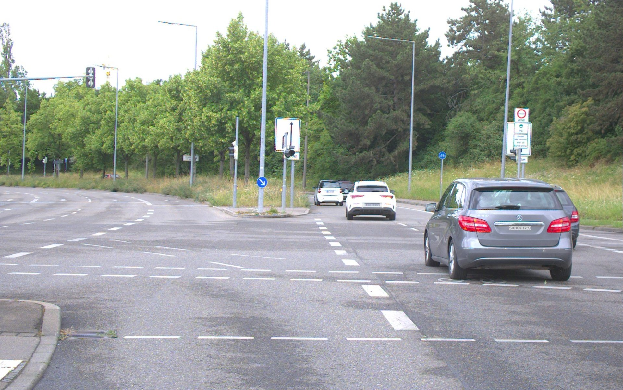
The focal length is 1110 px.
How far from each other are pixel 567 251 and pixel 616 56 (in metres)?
57.4

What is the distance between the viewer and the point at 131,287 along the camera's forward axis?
48.7 ft

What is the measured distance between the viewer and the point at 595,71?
245ft

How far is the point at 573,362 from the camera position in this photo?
9226 millimetres

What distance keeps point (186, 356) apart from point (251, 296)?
14.9ft

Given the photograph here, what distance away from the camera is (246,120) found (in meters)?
52.3

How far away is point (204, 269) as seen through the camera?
18045 mm

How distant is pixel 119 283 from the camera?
15215 mm

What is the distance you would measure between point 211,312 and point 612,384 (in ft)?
16.8

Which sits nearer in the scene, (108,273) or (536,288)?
(536,288)

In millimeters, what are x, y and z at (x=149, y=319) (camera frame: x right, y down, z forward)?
(-1648, 1316, 11481)

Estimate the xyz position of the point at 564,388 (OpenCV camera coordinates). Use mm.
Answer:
(1854, 1422, 8083)

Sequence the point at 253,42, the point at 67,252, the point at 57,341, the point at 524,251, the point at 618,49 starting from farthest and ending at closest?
the point at 618,49 > the point at 253,42 > the point at 67,252 > the point at 524,251 > the point at 57,341

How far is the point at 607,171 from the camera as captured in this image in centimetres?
6543

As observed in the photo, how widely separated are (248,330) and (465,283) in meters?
5.90

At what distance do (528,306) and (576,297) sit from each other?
4.98 ft

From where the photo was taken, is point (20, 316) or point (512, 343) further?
point (20, 316)

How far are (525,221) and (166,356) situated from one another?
7.52 meters

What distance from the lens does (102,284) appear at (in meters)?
15.1

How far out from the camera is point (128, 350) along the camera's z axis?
379 inches

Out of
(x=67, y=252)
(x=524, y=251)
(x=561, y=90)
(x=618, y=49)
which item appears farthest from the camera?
(x=561, y=90)

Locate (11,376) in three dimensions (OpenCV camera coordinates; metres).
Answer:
(-2.19, 1.36, 8.18)

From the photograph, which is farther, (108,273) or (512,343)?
(108,273)
